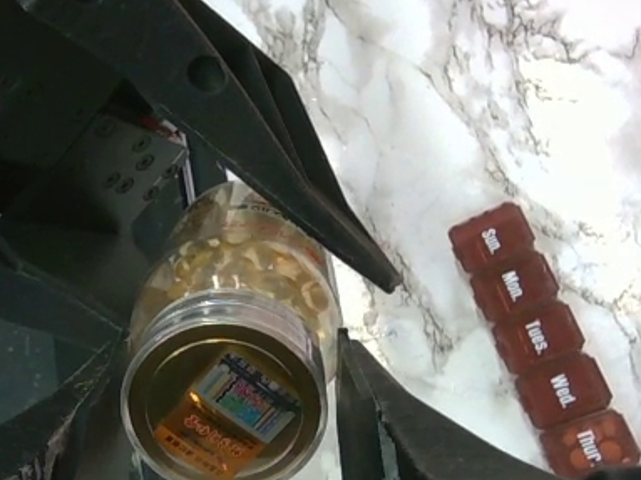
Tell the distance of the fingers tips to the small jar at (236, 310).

Roughly 2.9 centimetres

